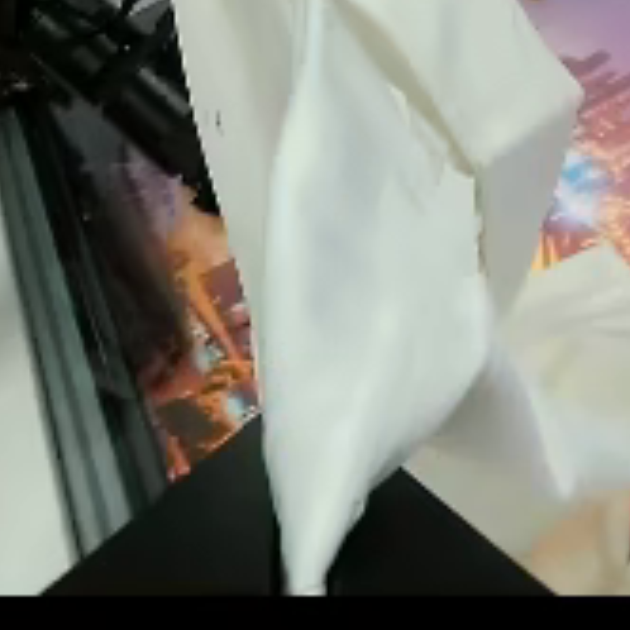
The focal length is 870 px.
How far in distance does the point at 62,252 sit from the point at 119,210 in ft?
0.21

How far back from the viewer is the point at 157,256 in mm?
739

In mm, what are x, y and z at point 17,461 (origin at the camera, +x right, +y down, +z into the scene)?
(-220, 108, 637)

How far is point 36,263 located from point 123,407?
0.748ft

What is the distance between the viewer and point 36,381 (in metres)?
0.69

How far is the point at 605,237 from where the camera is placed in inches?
25.41

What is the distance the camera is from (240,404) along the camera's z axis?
0.60m

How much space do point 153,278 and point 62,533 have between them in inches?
9.04

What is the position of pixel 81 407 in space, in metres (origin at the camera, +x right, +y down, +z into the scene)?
(-0.176, 0.070, 0.650)

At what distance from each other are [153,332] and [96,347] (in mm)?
51

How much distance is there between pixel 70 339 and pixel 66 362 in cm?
2.4

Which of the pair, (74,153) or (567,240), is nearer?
(567,240)

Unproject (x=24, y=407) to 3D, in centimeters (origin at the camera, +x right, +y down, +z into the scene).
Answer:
(-22.6, 7.3, 67.2)

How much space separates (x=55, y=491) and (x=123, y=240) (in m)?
0.25

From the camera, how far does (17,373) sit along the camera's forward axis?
701mm

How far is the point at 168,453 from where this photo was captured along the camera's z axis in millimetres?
591

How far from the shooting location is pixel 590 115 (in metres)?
0.74

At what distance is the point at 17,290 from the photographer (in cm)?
77.6

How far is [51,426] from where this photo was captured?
0.65 metres
